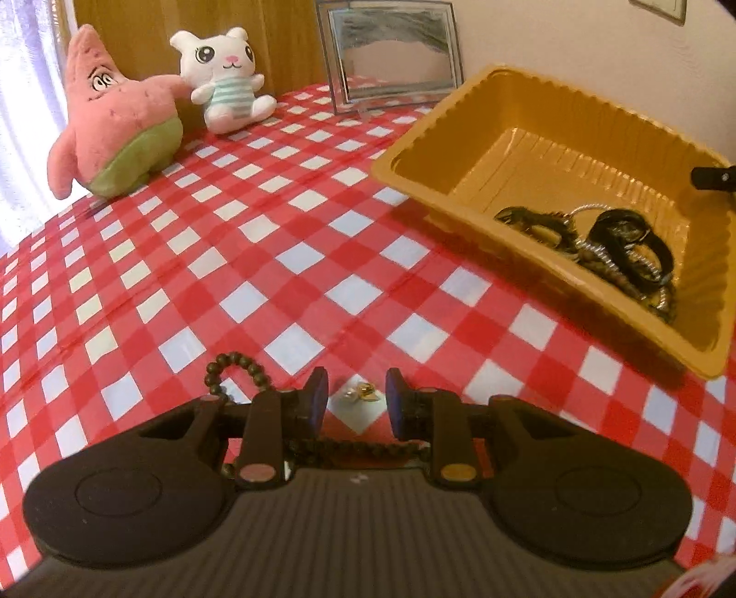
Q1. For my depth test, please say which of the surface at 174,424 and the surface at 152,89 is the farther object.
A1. It would be the surface at 152,89.

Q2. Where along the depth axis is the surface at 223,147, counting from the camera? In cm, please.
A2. The depth is 41.6 centimetres.

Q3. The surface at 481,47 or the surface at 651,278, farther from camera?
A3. The surface at 481,47 is farther.

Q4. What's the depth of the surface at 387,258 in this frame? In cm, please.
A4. Maybe 25.2 centimetres.

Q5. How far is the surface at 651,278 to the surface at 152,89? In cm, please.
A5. Just about 55.7 centimetres.

